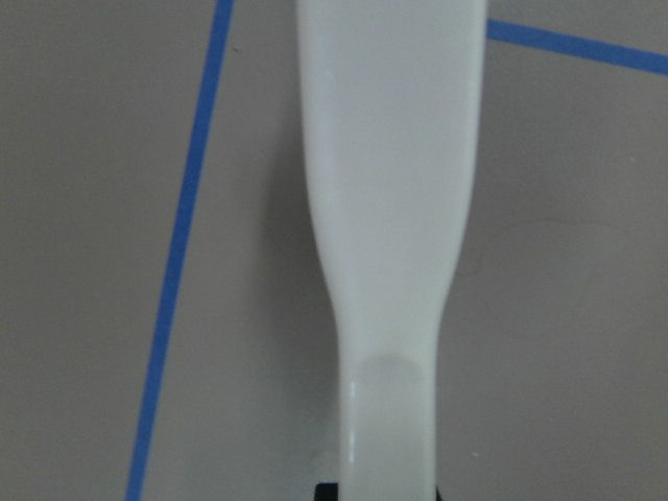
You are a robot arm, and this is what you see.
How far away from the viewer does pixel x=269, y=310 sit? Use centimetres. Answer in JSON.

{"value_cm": 28.6}

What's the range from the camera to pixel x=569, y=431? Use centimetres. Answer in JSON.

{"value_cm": 28.1}

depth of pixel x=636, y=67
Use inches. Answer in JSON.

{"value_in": 10.1}

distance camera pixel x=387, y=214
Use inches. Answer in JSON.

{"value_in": 6.3}

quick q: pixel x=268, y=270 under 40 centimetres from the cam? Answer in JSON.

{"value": true}

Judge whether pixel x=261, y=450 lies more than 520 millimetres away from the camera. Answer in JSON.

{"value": false}

